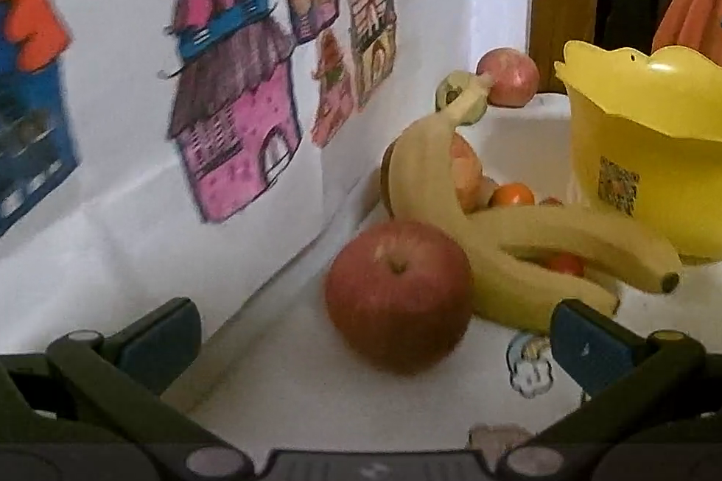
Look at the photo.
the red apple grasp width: 6.6 cm
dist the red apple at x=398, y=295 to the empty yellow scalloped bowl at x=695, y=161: 17.2 cm
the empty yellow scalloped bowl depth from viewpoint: 25.4 cm
